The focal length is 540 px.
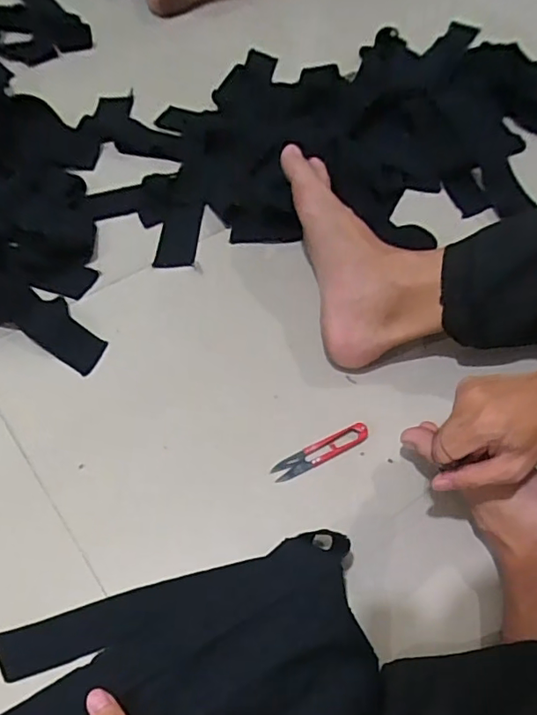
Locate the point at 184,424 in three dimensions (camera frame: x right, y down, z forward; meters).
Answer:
(-0.087, 0.079, 0.573)

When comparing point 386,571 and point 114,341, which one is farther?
point 114,341

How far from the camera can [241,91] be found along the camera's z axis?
2.675ft

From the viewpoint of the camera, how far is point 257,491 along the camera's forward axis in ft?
1.688

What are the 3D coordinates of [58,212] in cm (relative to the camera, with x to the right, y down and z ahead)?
(-24.7, -15.5, 73.1)

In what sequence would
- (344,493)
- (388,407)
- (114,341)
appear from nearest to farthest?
(344,493)
(388,407)
(114,341)

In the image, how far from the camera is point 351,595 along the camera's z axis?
0.443 metres

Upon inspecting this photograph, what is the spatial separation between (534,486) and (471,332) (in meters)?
0.173

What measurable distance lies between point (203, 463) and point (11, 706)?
10.65 inches

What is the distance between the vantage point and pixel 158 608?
0.449 m

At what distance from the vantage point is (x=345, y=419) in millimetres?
562

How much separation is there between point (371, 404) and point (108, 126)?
0.510 metres

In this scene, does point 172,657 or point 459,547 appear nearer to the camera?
point 172,657

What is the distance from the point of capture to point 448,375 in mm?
586

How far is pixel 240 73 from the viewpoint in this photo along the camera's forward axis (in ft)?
2.753

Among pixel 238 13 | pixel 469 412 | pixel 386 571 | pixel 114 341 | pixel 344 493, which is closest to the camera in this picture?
pixel 469 412

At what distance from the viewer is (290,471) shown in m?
0.526

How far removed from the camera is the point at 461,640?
42.1 cm

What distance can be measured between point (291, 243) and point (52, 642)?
0.504m

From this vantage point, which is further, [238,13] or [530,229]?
[238,13]

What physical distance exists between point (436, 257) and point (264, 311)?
0.672ft

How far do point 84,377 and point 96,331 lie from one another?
0.059 meters

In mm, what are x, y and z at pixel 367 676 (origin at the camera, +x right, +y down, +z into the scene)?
(81, 263, 386)
